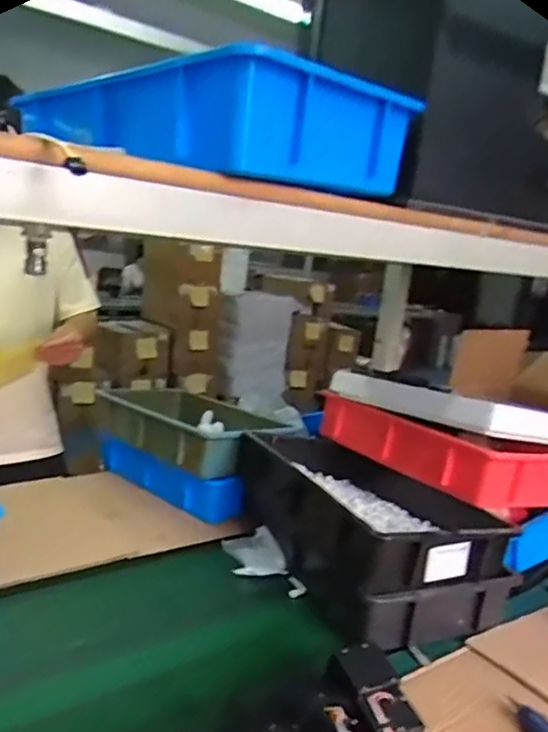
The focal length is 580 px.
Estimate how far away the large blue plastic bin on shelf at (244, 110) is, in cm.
63.6
